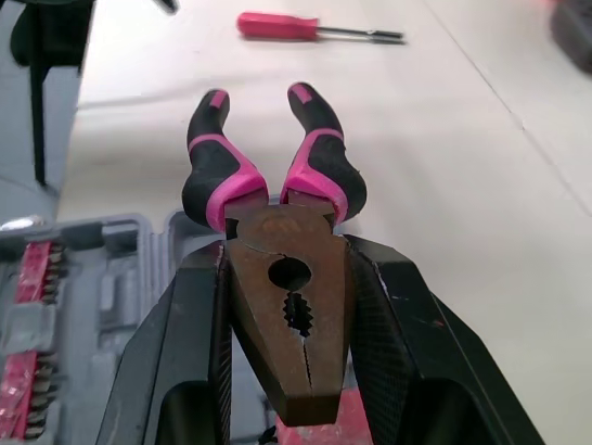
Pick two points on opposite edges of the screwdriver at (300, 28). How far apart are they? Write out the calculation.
Physical span ~ 17.6 cm
Edge pixels: (237, 23), (402, 37)
Apparent span = sqrt((402 - 237)**2 + (37 - 23)**2) = 166 px
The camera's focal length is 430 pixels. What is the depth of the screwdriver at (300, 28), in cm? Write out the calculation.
Depth = focal length * physical span / apparent span = 430 * 17.6 / 166 = 45.6 cm
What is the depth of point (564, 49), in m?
0.416
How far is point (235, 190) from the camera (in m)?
0.104
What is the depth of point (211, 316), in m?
0.070
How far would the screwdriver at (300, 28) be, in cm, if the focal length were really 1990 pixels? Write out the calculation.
Depth = focal length * physical span / apparent span = 1990 * 17.6 / 166 = 211.0 cm
